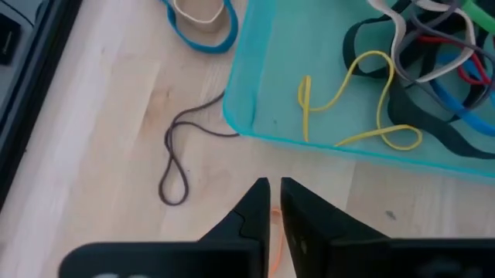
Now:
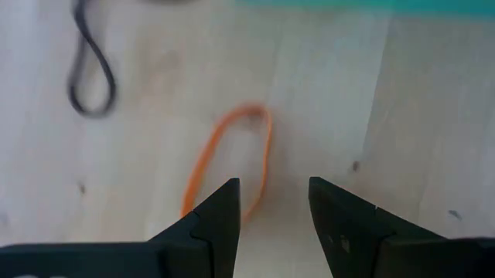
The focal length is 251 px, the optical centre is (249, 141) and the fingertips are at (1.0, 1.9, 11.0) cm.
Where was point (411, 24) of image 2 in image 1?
[367, 166]
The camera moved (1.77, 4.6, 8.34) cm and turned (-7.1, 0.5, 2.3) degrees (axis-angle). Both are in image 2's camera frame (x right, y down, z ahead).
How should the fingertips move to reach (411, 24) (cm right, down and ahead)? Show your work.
Same point in image 1: (367, 166)
Lens distortion: small
With the camera's turn undone = (367, 166) rotated by (7.1, -0.5, -2.3) degrees = (364, 130)
Parallax in y = 130 - 24 = 106 px
Pixels from centre = 130 - 141 = -11 px
Depth = (focal length * move down - pixels from centre * move ahead) / parallax = (251 * 4.6 - (-11) * 8.34) / 106 = (1154.6 - (-91.74)) / 106 = 1246.34 / 106 = 11.8 cm
Right of the camera = (x - centre x) * depth / focal length = (411 - 249) * 11.8 / 251 = 7.6 cm
Down from the camera = (y - centre y) * depth / focal length = (24 - 141) * 11.8 / 251 = -5.5 cm
Offset = (right, down, depth) - fingertips = (7.6, -5.5, 11.8) - (1.0, 1.9, 11.0) = (6.6, -7.4, 0.8) cm
Between the fingers? no
